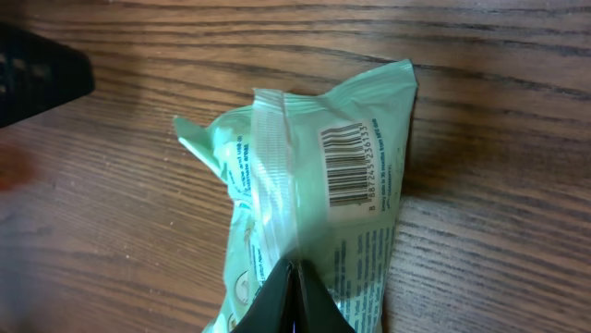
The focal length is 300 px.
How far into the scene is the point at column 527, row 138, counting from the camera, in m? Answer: Depth: 0.09 meters.
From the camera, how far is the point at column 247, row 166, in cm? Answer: About 10 centimeters from the camera.
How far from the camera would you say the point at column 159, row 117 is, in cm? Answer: It's about 15 centimeters away.
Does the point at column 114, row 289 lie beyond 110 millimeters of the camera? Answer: Yes
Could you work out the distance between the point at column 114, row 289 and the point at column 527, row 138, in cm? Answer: Approximately 25 centimeters.
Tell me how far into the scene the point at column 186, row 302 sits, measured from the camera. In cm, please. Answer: The depth is 18 centimeters.
